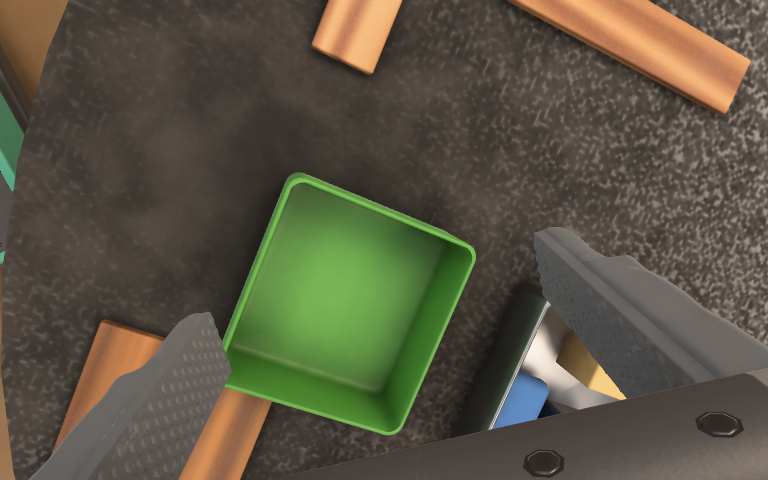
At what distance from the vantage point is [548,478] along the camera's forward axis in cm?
6.2

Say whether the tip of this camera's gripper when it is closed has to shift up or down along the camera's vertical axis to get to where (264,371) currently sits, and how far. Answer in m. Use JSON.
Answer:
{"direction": "down", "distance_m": 0.070}

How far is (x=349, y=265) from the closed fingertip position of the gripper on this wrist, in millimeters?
213

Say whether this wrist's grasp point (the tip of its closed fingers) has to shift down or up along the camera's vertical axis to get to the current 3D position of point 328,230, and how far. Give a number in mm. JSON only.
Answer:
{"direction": "up", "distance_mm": 29}

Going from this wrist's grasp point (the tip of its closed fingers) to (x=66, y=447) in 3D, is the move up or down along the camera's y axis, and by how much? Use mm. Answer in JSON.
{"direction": "down", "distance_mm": 23}

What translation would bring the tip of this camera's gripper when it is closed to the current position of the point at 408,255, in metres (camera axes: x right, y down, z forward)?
(0.020, -0.010, 0.218)

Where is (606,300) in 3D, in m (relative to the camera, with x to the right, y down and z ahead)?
(0.050, 0.014, 0.122)

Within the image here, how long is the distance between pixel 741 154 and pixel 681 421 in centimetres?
46.6

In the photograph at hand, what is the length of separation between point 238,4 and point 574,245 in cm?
29.3

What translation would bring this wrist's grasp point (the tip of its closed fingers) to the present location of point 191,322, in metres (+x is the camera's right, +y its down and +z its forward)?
(-0.060, 0.005, -0.009)

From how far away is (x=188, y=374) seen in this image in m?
0.157

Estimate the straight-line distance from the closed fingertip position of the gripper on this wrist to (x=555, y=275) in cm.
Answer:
5.9

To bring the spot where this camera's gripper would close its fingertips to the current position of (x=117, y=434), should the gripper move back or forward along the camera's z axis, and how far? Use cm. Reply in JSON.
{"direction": "back", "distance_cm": 6.6}

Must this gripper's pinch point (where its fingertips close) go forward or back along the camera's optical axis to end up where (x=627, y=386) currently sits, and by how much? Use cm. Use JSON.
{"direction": "back", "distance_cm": 6.5}

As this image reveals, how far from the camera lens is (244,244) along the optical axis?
382mm

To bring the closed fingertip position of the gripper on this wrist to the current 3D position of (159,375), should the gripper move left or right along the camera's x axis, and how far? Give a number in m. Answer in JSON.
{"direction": "left", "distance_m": 0.057}

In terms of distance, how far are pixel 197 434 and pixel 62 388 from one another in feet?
0.942

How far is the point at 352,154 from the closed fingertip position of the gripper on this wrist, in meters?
0.218

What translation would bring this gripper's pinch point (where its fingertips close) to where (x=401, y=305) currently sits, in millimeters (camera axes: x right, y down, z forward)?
(15, 28, 224)

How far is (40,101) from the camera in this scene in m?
0.343
